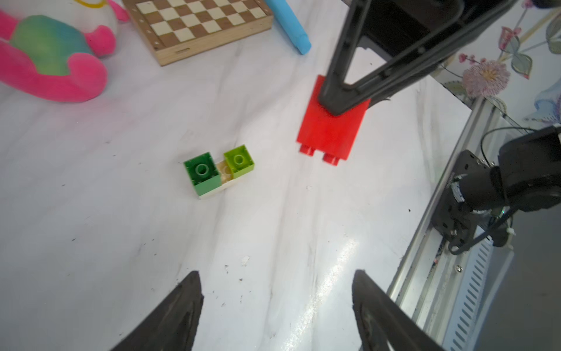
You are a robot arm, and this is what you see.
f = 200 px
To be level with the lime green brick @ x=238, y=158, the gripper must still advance 0.176 meters.
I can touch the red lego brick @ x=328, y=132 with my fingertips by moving 0.027 meters right, 0.057 meters up and 0.042 meters forward.
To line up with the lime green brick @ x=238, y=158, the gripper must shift left.
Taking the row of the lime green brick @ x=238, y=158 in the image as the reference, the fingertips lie below it.
